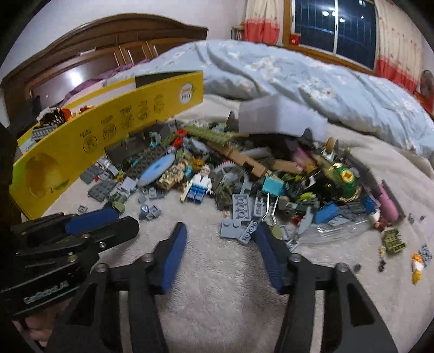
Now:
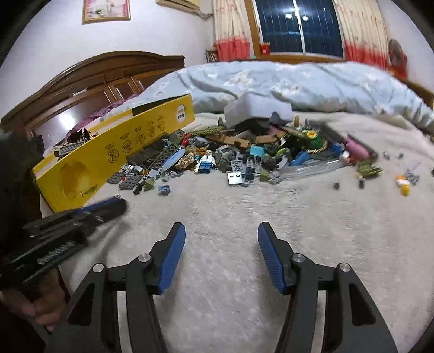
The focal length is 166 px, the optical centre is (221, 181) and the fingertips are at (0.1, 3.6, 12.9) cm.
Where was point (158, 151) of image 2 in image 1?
[143, 148]
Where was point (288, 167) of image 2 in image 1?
[310, 226]
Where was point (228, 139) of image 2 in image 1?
[237, 155]
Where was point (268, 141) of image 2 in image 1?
[290, 171]
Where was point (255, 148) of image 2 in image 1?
[272, 182]
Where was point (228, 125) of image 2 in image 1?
[241, 128]
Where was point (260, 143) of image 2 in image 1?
[280, 171]
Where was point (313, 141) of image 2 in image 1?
[347, 187]
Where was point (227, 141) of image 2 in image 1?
[234, 157]
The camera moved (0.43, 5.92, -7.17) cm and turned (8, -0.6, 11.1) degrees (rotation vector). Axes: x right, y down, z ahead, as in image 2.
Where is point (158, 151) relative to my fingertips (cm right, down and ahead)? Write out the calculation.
Match in image 1: (143, 148)
Lens distortion: small
With the camera's turn undone = (143, 148) rotated by (-8, 0.6, -11.1) degrees = (143, 187)
Disparity in y = 187 - 151 = 36 px
Pixels from centre = 187 - 181 = 6 px
Depth = (focal length * move down - pixels from centre * move ahead) / disparity = (166 * 5.92 - 6 * (-7.17)) / 36 = (982.72 - (-43.02)) / 36 = 1025.74 / 36 = 28.5 cm
Right of the camera ≈ -11.4 cm
Down from the camera ≈ -5.5 cm
From the fingertips = (right, down, depth) - fingertips = (-11.4, -5.5, 28.5) - (0.1, 3.6, 12.9) = (-11.5, -9.1, 15.6) cm
Between the fingers? no
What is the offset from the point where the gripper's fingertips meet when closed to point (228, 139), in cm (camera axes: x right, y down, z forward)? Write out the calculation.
Match in image 1: (237, 155)
Lens distortion: small
With the camera's turn undone = (237, 155) rotated by (-8, 0.6, -11.1) degrees = (236, 176)
Disparity in y = 176 - 139 = 37 px
Pixels from centre = 176 - 181 = -5 px
Depth = (focal length * move down - pixels from centre * move ahead) / disparity = (166 * 5.92 - (-5) * (-7.17)) / 37 = (982.72 - 35.85) / 37 = 946.87 / 37 = 25.6 cm
Right of the camera ≈ 1.2 cm
Down from the camera ≈ -6.7 cm
From the fingertips = (right, down, depth) - fingertips = (1.2, -6.7, 25.6) - (0.1, 3.6, 12.9) = (1.1, -10.3, 12.7) cm
Between the fingers? no
